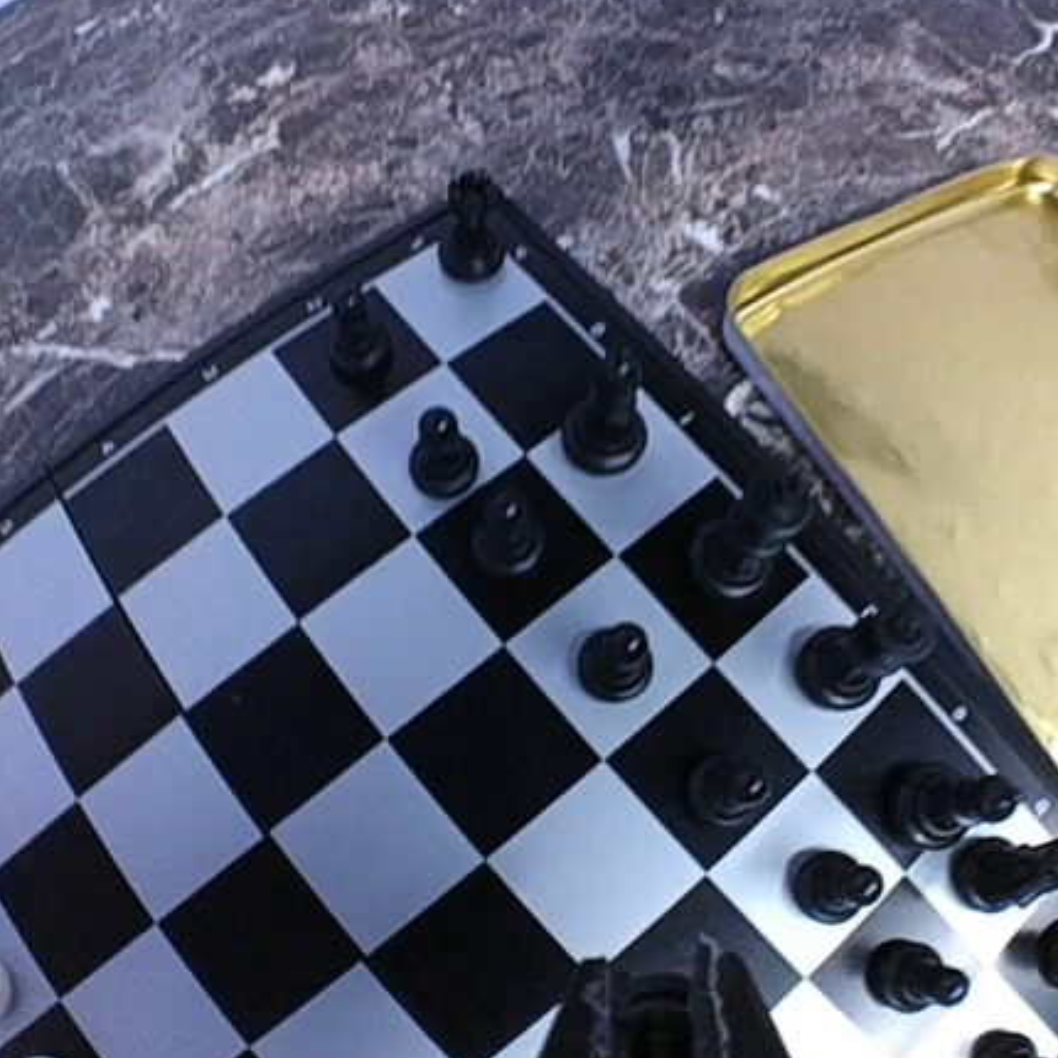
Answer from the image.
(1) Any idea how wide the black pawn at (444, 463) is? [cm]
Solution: 1.4 cm
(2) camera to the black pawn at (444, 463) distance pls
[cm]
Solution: 17.9 cm
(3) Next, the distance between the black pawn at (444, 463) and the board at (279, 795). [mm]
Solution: 79 mm
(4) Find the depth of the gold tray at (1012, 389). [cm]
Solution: 23.8 cm
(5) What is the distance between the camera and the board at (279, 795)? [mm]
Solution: 155 mm
